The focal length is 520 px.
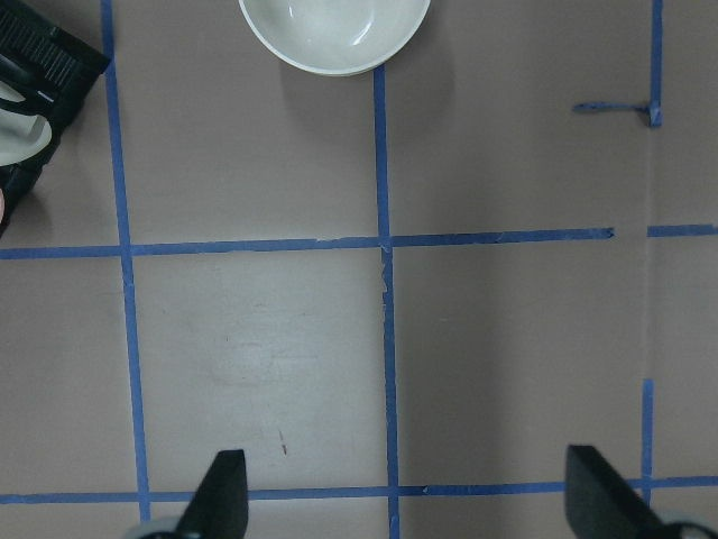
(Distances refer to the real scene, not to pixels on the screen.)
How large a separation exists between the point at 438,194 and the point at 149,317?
292 millimetres

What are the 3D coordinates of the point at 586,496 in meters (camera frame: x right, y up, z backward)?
(0.057, -0.058, -0.132)

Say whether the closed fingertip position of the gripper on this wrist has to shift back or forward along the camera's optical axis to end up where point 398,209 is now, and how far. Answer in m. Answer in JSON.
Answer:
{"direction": "forward", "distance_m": 0.313}

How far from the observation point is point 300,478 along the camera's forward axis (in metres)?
0.501

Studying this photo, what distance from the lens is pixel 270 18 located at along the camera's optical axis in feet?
1.423

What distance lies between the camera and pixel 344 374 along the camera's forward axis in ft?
1.608

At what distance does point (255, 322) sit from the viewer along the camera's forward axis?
19.17 inches

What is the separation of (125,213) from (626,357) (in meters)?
0.484

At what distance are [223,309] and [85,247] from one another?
0.140 meters

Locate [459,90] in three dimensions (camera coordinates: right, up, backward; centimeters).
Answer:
(8.5, 15.9, -46.2)

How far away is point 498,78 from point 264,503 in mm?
455

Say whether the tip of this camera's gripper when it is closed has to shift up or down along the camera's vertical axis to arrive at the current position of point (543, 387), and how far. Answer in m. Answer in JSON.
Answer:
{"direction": "down", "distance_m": 0.054}

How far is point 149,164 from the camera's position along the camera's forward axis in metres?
0.475

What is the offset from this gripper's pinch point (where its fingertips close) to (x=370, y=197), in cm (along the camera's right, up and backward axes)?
(-0.6, 12.4, -31.3)

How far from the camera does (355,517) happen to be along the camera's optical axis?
0.504 m

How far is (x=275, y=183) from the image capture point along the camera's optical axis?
47.4 cm

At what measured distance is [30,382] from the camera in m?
0.497

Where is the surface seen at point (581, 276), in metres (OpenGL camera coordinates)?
(0.200, -0.008, -0.476)

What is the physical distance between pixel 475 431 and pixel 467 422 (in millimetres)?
12

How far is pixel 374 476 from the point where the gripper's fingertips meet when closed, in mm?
367

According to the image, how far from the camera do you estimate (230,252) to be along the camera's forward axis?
481 millimetres

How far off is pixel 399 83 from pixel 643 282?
0.286m

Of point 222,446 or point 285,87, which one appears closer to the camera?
point 285,87

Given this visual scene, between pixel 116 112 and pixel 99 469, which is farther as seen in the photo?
pixel 99 469
